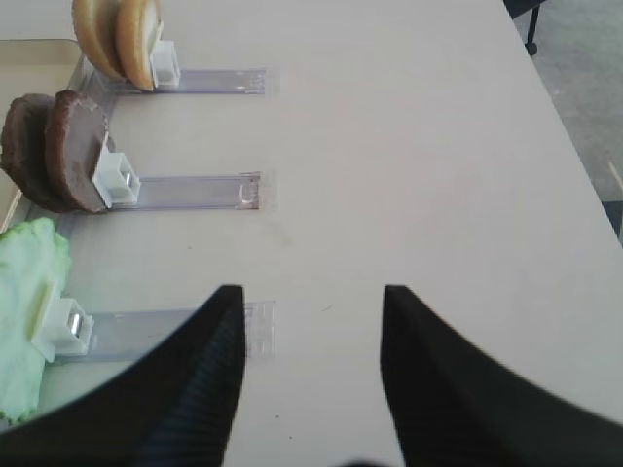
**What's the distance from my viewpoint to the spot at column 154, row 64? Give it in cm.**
45.7 centimetres

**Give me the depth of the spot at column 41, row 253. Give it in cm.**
29.6 centimetres

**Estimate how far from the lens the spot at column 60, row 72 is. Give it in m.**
0.505 metres

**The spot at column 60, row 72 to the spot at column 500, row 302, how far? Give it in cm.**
48.3 centimetres

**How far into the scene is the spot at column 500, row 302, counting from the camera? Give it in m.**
0.352 metres

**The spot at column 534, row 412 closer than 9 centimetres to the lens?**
yes

